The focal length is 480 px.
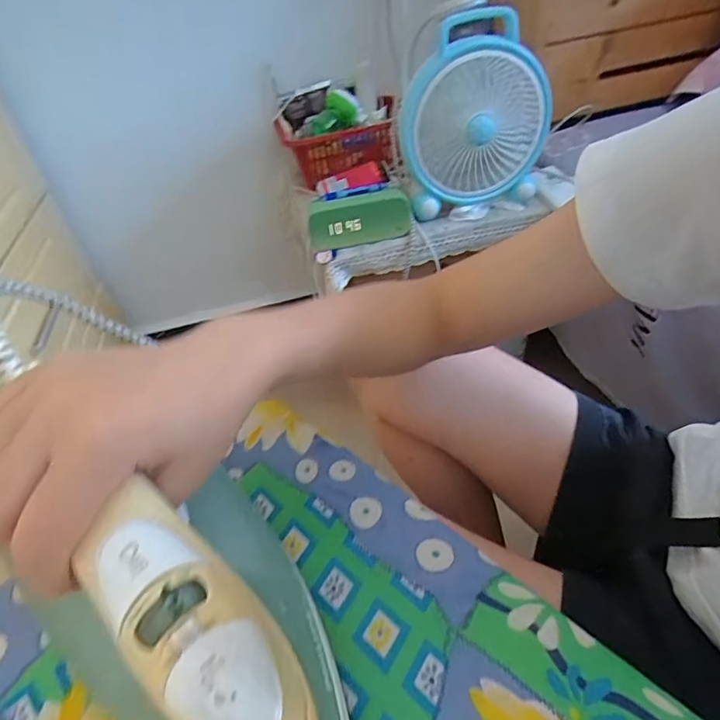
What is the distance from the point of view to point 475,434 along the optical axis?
510 millimetres

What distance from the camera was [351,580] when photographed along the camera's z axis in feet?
0.844

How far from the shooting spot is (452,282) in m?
0.329

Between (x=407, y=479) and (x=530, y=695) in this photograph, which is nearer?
(x=530, y=695)

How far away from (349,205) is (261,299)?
1.801ft

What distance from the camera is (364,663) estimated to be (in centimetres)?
23.0

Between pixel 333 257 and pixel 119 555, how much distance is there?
609 mm

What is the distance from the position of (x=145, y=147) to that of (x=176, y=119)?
0.393 ft

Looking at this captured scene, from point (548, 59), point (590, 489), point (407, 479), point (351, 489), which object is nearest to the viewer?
point (351, 489)

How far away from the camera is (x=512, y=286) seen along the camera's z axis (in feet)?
1.099

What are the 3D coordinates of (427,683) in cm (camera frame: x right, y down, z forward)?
(3.1, 14.9, 22.0)

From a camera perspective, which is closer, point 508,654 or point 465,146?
point 508,654

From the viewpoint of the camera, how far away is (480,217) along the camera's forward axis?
0.738 m

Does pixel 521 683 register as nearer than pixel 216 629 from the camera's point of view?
No

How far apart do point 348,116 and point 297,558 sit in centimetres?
76.1

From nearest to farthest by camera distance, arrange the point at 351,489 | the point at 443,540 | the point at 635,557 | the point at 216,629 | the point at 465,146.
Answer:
the point at 216,629 < the point at 443,540 < the point at 351,489 < the point at 635,557 < the point at 465,146

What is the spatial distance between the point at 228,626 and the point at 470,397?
1.257ft

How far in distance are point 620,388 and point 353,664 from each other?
0.651 meters

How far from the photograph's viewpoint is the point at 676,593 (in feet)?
1.243

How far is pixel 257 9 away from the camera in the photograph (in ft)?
1.819

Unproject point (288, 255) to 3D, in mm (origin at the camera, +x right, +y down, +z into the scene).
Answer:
(-155, -225, 1036)

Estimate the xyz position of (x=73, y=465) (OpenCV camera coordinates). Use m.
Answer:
(-0.097, 0.036, 0.163)

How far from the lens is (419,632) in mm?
235
